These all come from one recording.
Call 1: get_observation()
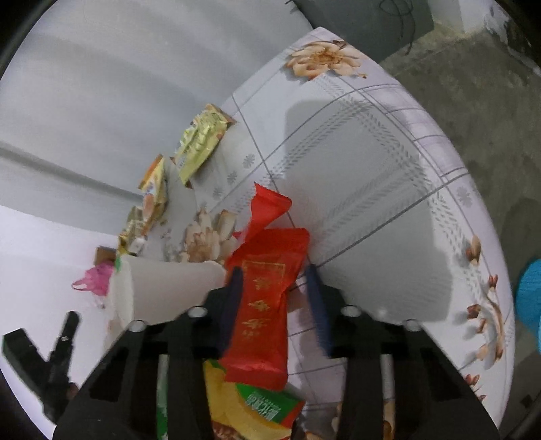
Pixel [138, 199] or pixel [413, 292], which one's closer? Pixel [413, 292].
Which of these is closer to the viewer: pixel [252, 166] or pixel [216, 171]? Pixel [252, 166].
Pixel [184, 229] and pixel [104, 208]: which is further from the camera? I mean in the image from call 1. Pixel [104, 208].
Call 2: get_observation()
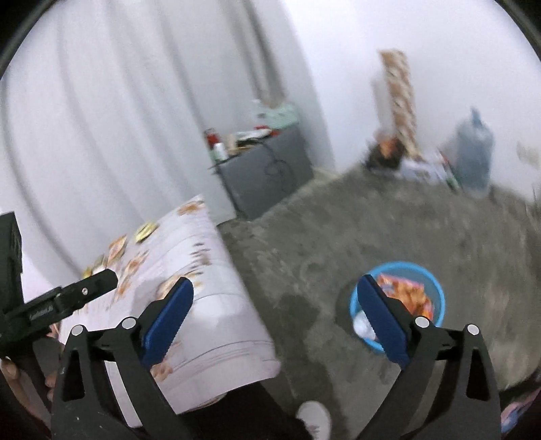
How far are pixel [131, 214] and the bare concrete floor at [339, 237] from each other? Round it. 116 centimetres.
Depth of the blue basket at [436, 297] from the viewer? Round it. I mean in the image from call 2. 39 centimetres.
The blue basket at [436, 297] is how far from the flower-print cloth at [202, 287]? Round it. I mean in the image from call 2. 55 centimetres.
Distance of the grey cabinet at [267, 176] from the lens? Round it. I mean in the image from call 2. 120 centimetres.
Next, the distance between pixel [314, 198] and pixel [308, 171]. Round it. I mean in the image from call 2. 22 centimetres.
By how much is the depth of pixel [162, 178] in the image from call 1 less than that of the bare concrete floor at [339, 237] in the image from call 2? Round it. 62 centimetres.
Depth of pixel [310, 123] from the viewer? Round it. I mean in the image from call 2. 123 centimetres.
